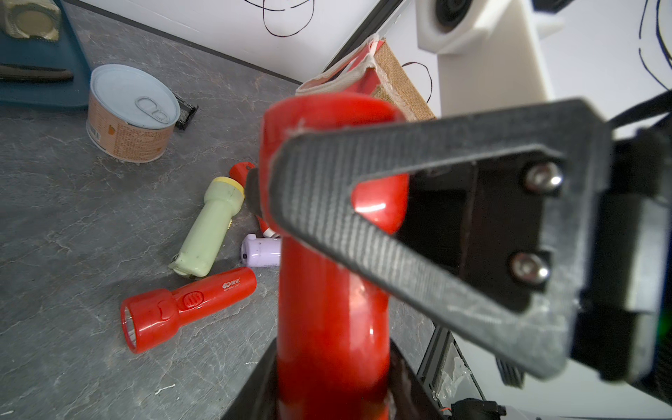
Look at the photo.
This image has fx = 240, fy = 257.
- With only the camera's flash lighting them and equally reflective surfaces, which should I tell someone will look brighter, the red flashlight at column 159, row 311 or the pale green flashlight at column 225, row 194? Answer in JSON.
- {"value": "the red flashlight"}
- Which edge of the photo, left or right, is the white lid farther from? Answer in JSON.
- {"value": "right"}
